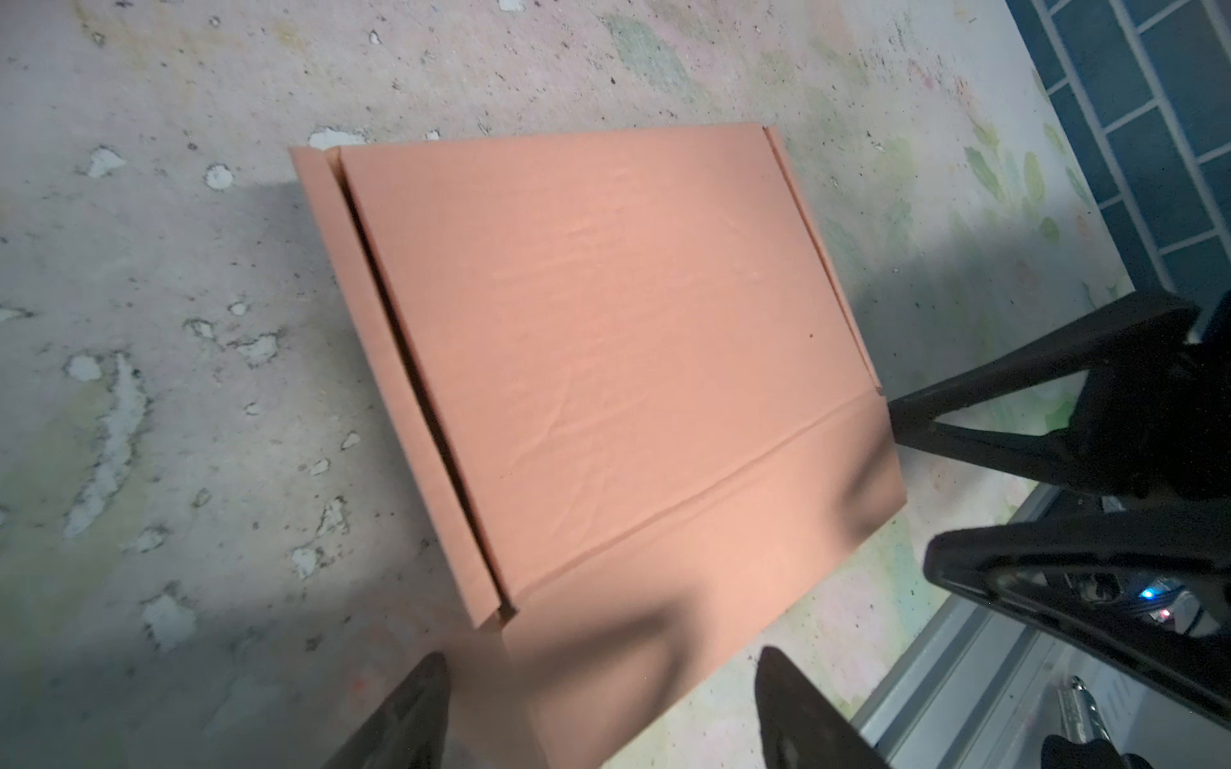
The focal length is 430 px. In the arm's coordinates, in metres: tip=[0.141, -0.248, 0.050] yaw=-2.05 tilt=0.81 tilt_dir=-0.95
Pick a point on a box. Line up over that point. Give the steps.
Box: pixel (622, 366)
Going straight down, the gripper lands at: (591, 668)
Offset right in the image ≈ 0.007 m
Offset up in the image ≈ 0.066 m
Image right, in the arm's axes = (cos(yaw), sin(yaw)) = (cos(-2.05), sin(-2.05)) = (-0.461, -0.887)
Image up, in the arm's axes = (-sin(yaw), cos(yaw)) = (0.887, -0.461)
Move = offset right × image right + offset up × image up = 0.007 × (-0.461, -0.887) + 0.066 × (0.887, -0.461) = (0.055, -0.037) m
Target = tip + move = (0.141, -0.248) + (0.055, -0.037) = (0.196, -0.285) m
Distance to move = √(0.055² + (-0.037)²) = 0.066 m
Lined up to begin with (within 0.02 m)? 0.066 ≥ 0.02, so no
